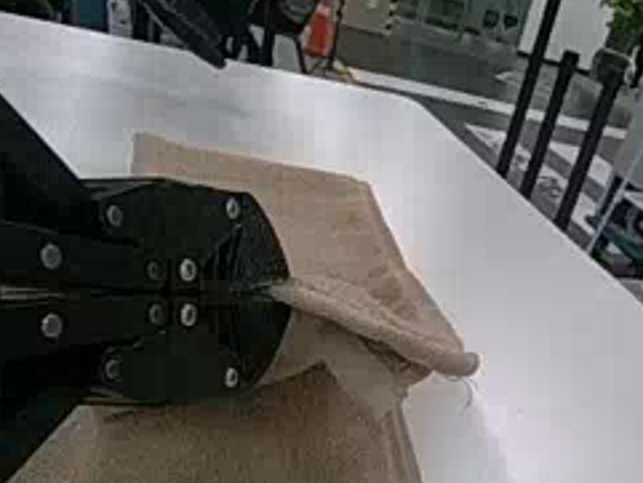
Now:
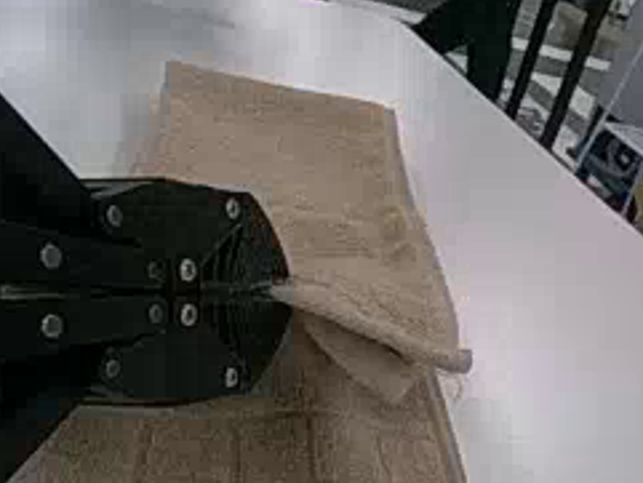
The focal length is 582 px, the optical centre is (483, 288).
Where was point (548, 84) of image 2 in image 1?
[565, 153]
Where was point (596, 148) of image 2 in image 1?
[615, 215]
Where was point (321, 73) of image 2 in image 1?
[332, 160]
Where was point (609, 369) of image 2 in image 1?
out of view
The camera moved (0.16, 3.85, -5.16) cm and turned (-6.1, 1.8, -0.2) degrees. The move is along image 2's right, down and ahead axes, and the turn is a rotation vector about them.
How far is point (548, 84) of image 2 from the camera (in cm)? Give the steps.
Same point in image 1: (565, 153)
Lens distortion: small
Corrected for the turn = (565, 153) rotated by (6.1, -1.8, 0.2) degrees = (549, 87)
Disparity in y = 87 - 84 = 3 px, too small to triangulate
Depth by eye ≈ 477.9 cm
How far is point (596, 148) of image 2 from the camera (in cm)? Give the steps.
Same point in image 1: (615, 215)
Lens distortion: small
Corrected for the turn = (615, 215) rotated by (6.1, -1.8, 0.2) degrees = (599, 152)
Disparity in y = 152 - 148 = 4 px, too small to triangulate
Depth by eye ≈ 289.3 cm
